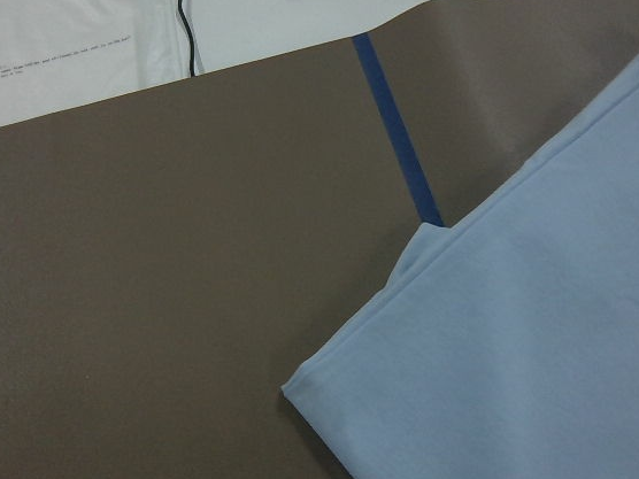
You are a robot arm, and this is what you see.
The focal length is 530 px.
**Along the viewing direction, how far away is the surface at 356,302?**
roughly 26.1 cm

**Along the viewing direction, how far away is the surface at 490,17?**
roughly 32.6 cm

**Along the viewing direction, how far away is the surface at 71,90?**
roughly 46.6 cm

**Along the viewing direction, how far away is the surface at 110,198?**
roughly 30.0 cm

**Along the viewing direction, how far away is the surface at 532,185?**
roughly 27.6 cm

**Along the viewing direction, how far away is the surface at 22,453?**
roughly 24.6 cm

